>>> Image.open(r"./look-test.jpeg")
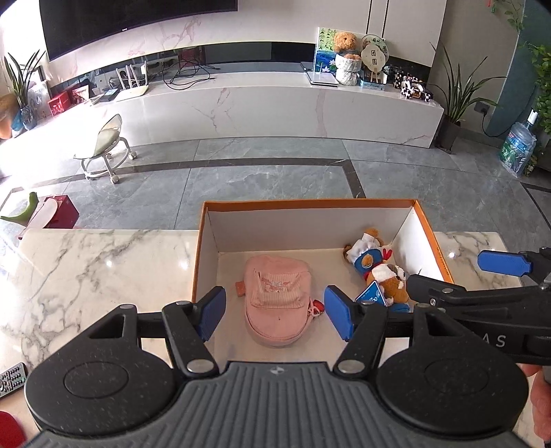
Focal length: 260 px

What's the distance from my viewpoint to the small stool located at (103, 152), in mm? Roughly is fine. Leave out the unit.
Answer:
998
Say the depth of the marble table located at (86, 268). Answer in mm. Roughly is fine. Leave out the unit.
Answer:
365
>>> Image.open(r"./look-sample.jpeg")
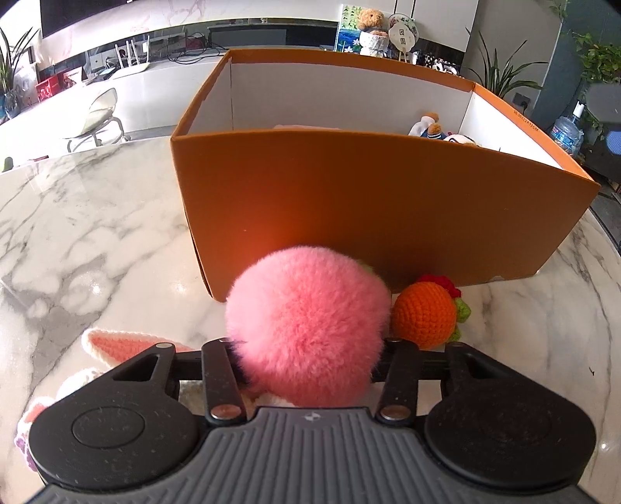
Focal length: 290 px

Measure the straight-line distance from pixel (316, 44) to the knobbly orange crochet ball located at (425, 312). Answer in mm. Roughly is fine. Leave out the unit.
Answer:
1571
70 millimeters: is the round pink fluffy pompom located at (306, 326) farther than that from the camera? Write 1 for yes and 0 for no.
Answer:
1
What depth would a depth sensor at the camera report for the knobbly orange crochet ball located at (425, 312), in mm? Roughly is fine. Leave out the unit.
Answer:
150
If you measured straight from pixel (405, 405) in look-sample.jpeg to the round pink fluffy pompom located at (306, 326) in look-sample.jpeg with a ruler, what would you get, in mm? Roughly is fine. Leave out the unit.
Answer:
51
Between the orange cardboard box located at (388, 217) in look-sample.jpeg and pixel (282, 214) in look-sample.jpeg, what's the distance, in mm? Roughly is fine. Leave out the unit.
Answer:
53
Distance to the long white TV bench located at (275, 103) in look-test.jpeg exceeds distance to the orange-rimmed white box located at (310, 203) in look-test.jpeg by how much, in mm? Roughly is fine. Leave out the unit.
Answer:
867
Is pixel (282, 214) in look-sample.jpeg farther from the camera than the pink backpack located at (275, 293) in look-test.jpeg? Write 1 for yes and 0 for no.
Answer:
0
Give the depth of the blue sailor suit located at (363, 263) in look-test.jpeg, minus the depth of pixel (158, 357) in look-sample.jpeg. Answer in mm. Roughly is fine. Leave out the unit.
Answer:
241
